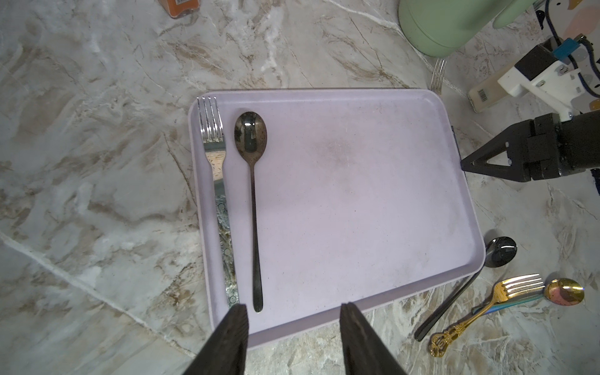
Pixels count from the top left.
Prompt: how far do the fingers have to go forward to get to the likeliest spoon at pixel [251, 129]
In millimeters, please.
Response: 183

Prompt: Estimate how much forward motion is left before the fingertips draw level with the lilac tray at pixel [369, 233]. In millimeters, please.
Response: 158

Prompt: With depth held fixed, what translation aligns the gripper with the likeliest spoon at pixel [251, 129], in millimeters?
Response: 53 left, 39 up

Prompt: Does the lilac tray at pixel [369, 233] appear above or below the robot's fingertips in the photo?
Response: above

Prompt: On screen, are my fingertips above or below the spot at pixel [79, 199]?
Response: below

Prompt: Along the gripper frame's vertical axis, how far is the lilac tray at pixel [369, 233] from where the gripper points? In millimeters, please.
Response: 80 down

